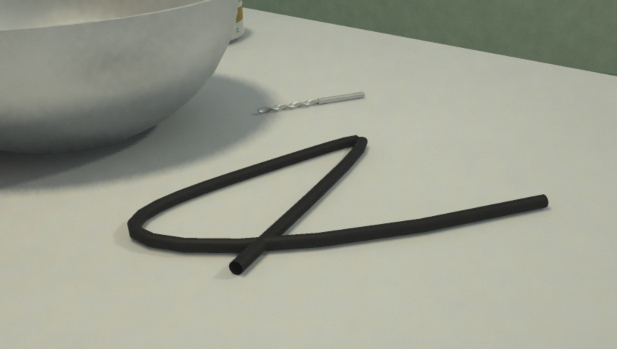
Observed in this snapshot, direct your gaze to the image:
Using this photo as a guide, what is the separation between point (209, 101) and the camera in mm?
429

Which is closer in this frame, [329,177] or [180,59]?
[329,177]

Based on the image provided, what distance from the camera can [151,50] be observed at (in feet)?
1.021

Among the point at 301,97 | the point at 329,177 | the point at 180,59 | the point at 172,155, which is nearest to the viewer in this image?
the point at 329,177

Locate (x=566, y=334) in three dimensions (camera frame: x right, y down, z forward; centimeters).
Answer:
(7.1, 4.4, 20.5)

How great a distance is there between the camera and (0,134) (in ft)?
1.052

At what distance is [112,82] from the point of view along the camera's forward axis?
1.013ft

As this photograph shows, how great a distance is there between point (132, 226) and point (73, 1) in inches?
9.33

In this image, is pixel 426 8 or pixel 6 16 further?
pixel 426 8

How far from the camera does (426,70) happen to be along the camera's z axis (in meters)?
0.476

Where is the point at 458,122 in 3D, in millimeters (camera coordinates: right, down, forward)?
(76, -26, 376)

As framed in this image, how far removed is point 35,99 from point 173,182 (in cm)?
6.5

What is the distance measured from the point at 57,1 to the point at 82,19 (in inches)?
0.71

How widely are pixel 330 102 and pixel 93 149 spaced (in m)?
0.131

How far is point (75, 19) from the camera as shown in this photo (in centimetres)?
45.4

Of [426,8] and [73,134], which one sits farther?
[426,8]

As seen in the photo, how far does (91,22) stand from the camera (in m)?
0.292

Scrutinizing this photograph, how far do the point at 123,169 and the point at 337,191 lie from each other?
10.0 centimetres

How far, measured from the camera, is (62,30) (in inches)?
11.35

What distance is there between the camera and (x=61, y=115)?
1.023 feet

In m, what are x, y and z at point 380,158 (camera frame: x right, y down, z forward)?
(0.032, -0.007, 0.334)

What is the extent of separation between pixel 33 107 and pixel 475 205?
18.2cm

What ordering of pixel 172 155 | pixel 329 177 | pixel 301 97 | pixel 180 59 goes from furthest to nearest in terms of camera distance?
pixel 301 97
pixel 172 155
pixel 180 59
pixel 329 177
